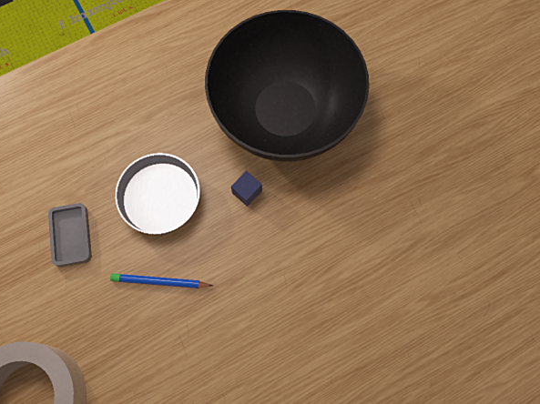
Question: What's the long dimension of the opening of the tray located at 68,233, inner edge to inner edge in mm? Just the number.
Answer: 60

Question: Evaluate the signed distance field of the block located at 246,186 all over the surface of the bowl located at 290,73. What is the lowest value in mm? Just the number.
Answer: 22

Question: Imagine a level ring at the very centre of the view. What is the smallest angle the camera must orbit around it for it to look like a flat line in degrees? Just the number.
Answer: 74

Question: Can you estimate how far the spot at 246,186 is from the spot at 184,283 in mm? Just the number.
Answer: 129

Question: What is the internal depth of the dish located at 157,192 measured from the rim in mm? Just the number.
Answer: 22

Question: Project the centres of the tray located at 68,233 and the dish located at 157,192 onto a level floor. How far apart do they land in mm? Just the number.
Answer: 110

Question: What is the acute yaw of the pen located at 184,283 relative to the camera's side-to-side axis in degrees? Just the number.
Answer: 5

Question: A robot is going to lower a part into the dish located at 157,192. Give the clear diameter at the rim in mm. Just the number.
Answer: 93

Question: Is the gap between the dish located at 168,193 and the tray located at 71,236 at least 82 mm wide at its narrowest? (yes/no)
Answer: no

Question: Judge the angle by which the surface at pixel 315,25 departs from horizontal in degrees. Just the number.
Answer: 80

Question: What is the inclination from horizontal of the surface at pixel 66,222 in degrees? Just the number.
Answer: 0

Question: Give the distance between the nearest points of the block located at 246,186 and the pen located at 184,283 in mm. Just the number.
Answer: 99

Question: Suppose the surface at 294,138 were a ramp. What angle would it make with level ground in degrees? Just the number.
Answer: 16

